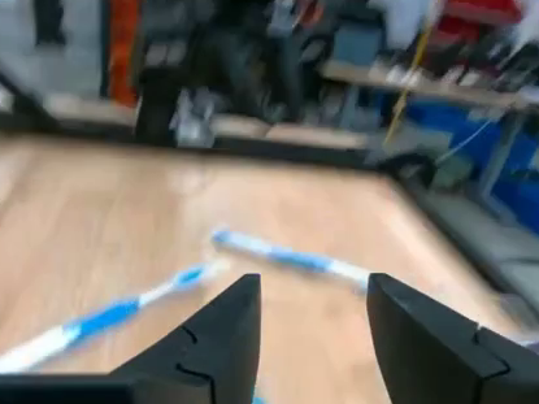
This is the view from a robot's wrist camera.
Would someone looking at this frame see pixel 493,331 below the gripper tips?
Yes.
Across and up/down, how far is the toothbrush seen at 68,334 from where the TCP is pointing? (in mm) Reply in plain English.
The sideways and vertical offset from the gripper's axis to the toothbrush seen at 68,334 is 151 mm to the left and 119 mm down.
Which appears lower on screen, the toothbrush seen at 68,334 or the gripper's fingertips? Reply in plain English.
The toothbrush seen at 68,334 is lower in the photo.
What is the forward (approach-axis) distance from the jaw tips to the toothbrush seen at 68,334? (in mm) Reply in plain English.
The forward offset of the toothbrush seen at 68,334 from the gripper's fingertips along the approach axis is 142 mm.
